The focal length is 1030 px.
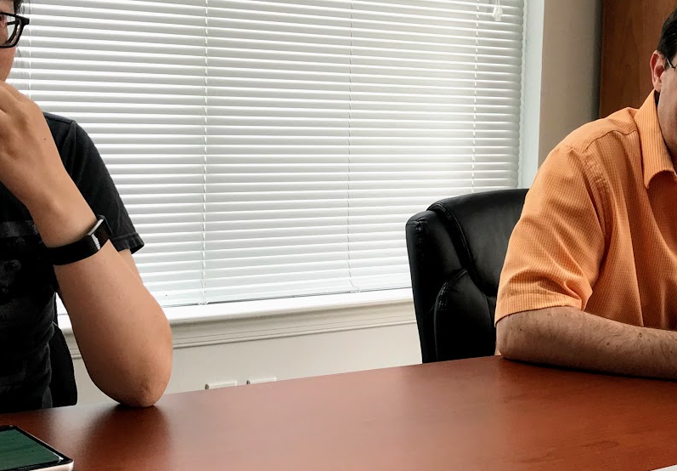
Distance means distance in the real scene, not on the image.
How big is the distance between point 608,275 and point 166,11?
1.40 m

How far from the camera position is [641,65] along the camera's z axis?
319 cm

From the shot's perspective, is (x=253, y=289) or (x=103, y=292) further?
(x=253, y=289)

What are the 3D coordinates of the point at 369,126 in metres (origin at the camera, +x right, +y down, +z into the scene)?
(0.09, -0.33, 3.10)

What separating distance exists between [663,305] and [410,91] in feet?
4.43

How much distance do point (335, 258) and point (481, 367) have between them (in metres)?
1.43

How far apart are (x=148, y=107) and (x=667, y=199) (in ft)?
4.49

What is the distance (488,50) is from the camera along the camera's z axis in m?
3.30

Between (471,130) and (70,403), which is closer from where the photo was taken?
(70,403)

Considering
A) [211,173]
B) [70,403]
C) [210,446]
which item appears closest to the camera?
[210,446]

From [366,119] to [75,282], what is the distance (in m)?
1.81

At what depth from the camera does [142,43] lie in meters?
2.69

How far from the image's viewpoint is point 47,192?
1368 mm

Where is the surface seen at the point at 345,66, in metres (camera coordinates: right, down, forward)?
(0.02, -0.50, 3.03)

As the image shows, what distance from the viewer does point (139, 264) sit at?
2763 mm

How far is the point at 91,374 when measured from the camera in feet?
4.66

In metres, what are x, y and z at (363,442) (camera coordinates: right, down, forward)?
(0.03, 0.25, 1.28)

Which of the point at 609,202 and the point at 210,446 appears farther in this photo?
the point at 609,202

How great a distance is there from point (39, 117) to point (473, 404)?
717mm

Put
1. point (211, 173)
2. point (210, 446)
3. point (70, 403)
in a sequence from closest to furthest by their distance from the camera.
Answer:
point (210, 446), point (70, 403), point (211, 173)

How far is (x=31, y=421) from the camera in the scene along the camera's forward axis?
1.29m

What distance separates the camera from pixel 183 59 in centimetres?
276

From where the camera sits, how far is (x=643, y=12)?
125 inches
